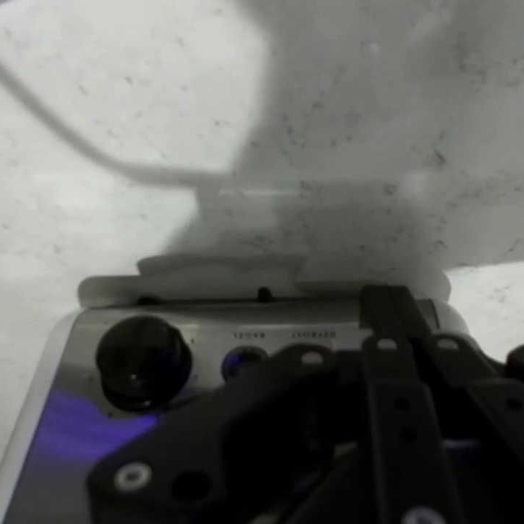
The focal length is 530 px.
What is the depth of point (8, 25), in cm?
14.0
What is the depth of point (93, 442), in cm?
15.8
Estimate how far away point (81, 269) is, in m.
0.214
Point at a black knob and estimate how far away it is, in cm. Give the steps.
Pixel: (143, 361)
Opposite edges: (100, 374), (191, 351)
Apparent span = √((191 - 100)² + (374 - 351)²) = 94 px
Real span ≈ 2.8 cm
Depth = focal length × real span / apparent span = 530 × 2.8 / 94 = 15.8 cm
